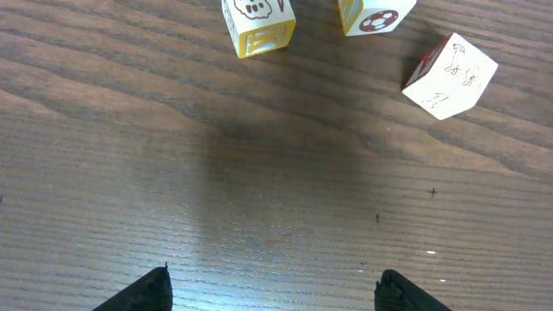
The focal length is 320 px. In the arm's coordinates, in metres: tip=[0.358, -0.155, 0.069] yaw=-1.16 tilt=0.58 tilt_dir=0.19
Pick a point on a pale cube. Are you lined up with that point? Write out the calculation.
Pale cube: pixel (371, 15)
Going straight down, the gripper lands at: (252, 251)
Offset right in the picture ≈ 0.060 m
Offset up in the picture ≈ 0.126 m
Picture right, in the arm's axes = (cos(yaw), sin(yaw)) = (cos(-1.16), sin(-1.16)) = (0.399, -0.917)
Picture up, in the arm's axes = (-sin(yaw), cos(yaw)) = (0.917, 0.399)
Move = offset right · picture right + offset up · picture up = 0.060 · (0.399, -0.917) + 0.126 · (0.917, 0.399) = (0.139, -0.005) m
Target = tip + move = (0.358, -0.155) + (0.139, -0.005) = (0.497, -0.160) m
Length of the move = √(0.139² + (-0.005)²) = 0.139 m
Lined up (within 0.02 m)? 0.139 ≥ 0.02, so no
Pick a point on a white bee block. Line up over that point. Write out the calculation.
White bee block: pixel (454, 72)
Going straight down, the gripper lands at: (252, 251)
Offset right in the picture ≈ 0.101 m
Offset up in the picture ≈ 0.094 m
Picture right, in the arm's axes = (cos(yaw), sin(yaw)) = (cos(-1.16), sin(-1.16)) = (0.399, -0.917)
Picture up, in the arm's axes = (-sin(yaw), cos(yaw)) = (0.917, 0.399)
Move = offset right · picture right + offset up · picture up = 0.101 · (0.399, -0.917) + 0.094 · (0.917, 0.399) = (0.126, -0.055) m
Target = tip + move = (0.358, -0.155) + (0.126, -0.055) = (0.484, -0.210) m
Length of the move = √(0.126² + (-0.055)²) = 0.137 m
Lined up to begin with (within 0.02 m)? 0.137 ≥ 0.02, so no
